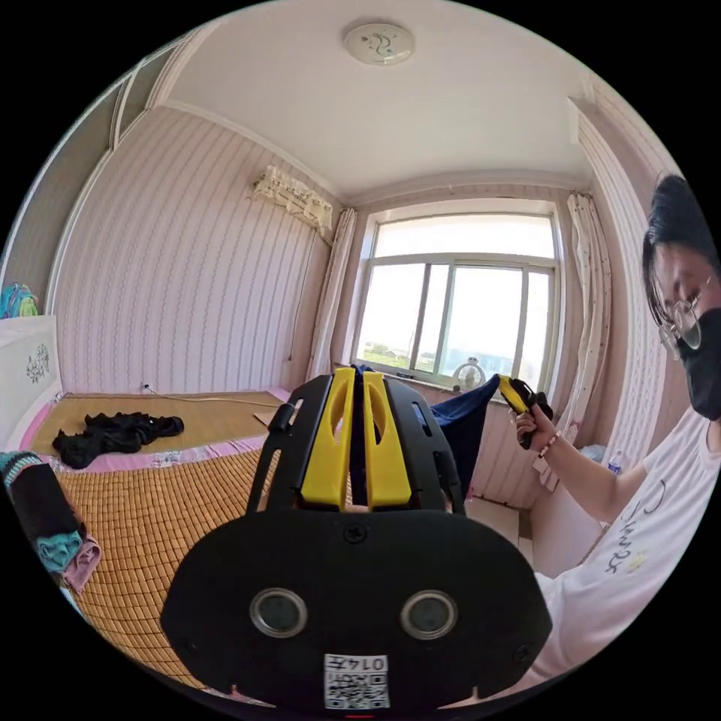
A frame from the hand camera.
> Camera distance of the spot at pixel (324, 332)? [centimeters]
249.3 cm
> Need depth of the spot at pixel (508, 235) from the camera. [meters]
1.620 m
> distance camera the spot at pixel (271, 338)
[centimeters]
222.1 cm
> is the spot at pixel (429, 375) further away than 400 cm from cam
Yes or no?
no
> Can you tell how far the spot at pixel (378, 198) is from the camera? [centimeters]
222.4 cm
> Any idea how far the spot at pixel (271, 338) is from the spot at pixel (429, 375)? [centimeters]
176.7 cm
